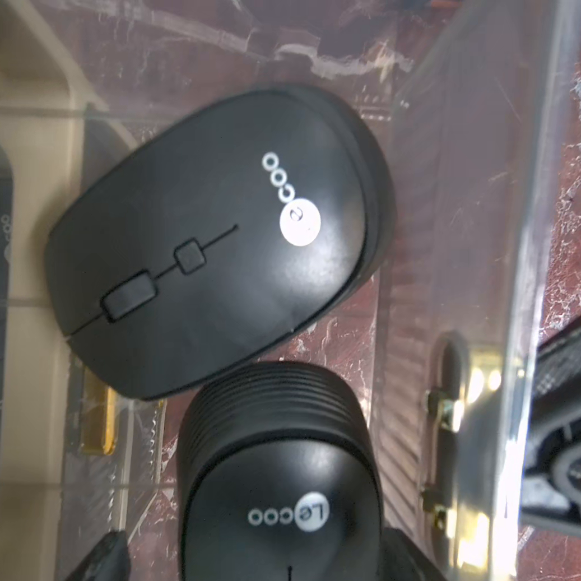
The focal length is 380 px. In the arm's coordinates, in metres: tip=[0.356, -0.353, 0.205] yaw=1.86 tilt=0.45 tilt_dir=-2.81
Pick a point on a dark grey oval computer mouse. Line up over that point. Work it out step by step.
Dark grey oval computer mouse: at (233, 229)
Where the gripper would land: (252, 545)
Error right in the image ≈ -0.004 m
Error up in the image ≈ 0.072 m
Image right, in the arm's axes = (cos(yaw), sin(yaw)) = (cos(1.86), sin(1.86)) = (-0.285, 0.958)
Image up, in the arm's axes = (-sin(yaw), cos(yaw)) = (-0.958, -0.285)
Move = error right × image right + error up × image up = -0.004 × (-0.285, 0.958) + 0.072 × (-0.958, -0.285) = (-0.068, -0.024) m
Target = tip + move = (0.356, -0.353) + (-0.068, -0.024) = (0.288, -0.377) m
Length of the move = √((-0.068)² + (-0.024)²) = 0.072 m
Lined up already (within 0.02 m)? 0.072 ≥ 0.02, so no
